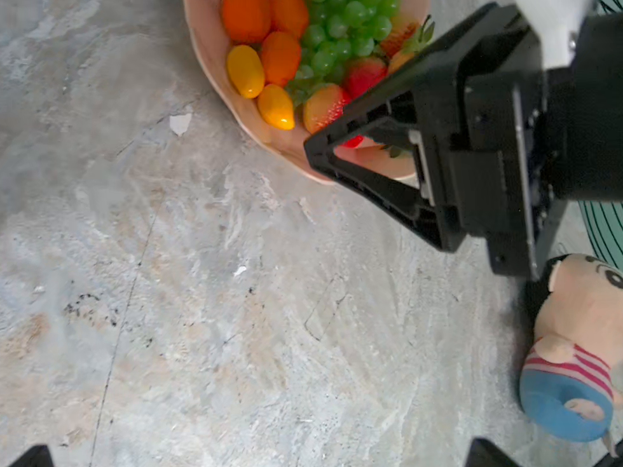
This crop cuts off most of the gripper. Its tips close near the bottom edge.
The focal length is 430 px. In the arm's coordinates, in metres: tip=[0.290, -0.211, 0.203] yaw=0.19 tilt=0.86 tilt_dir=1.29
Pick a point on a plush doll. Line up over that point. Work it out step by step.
Plush doll: at (587, 346)
Spot straight below the gripper: (107, 389)
Error right in the picture ~ 0.428 m
Error up in the picture ~ 0.022 m
Picture right, in the arm's axes = (cos(yaw), sin(yaw)) = (cos(0.19), sin(0.19)) = (0.982, 0.189)
Picture up, in the arm's axes = (-sin(yaw), cos(yaw)) = (-0.189, 0.982)
Move = error right * picture right + error up * picture up = 0.428 * (0.982, 0.189) + 0.022 * (-0.189, 0.982) = (0.416, 0.102) m
New position = tip + move = (0.290, -0.211) + (0.416, 0.102) = (0.706, -0.109) m
Distance to move = sqrt(0.416**2 + 0.102**2) = 0.428 m
Lined up before the move (within 0.02 m)? 0.428 >= 0.02, so no
